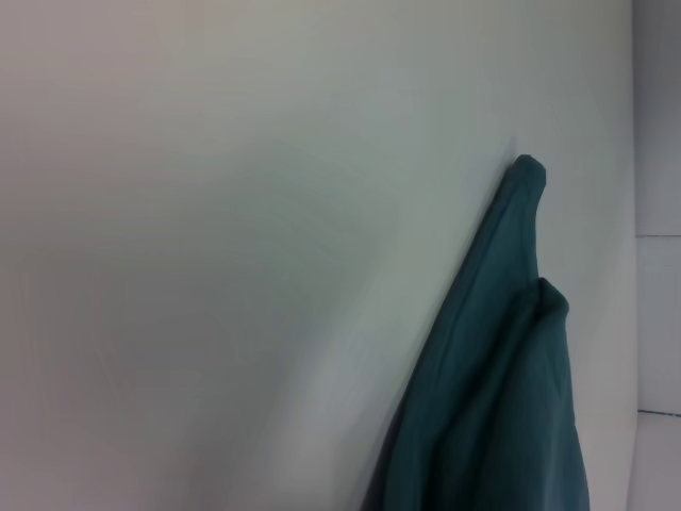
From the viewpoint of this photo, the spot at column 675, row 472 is 1067 millimetres away.
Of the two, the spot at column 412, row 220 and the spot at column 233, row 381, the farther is the spot at column 412, row 220.
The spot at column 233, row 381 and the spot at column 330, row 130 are 69 millimetres apart.
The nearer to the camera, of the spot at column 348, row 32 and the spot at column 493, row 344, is the spot at column 348, row 32.
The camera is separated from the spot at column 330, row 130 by 164 millimetres.
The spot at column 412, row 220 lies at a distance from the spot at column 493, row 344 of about 94 millimetres.
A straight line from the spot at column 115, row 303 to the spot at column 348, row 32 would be 102 millimetres long.
